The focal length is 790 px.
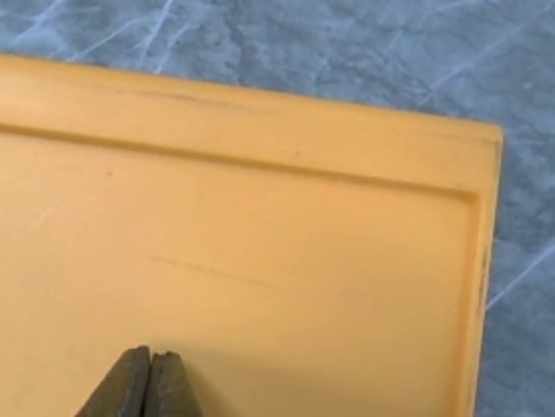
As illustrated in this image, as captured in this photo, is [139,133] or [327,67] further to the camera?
[327,67]

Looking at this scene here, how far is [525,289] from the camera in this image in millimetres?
314

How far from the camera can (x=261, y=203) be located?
156 millimetres

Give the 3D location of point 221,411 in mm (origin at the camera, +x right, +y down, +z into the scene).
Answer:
(-11, 39, 149)

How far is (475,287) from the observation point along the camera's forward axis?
0.16 metres

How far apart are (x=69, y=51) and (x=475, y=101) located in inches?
6.27

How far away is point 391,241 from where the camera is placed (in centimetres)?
15.7

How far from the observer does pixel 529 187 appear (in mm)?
320

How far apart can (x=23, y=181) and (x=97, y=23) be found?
0.559 ft

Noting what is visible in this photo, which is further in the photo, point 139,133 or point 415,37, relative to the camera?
point 415,37

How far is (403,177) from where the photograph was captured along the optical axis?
157 millimetres

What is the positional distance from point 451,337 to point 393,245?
0.02 m

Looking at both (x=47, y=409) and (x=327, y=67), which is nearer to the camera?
(x=47, y=409)

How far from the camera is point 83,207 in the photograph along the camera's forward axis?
15.2 centimetres

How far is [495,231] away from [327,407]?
18.3 centimetres

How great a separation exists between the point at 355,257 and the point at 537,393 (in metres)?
0.18

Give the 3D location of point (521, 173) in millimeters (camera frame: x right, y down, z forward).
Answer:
(93, -13, 321)

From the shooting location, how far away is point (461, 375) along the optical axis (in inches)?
6.06

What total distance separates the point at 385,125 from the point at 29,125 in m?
0.07

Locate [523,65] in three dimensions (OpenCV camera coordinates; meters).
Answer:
(0.095, -0.055, 0.328)

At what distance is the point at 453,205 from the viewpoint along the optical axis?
0.16 meters
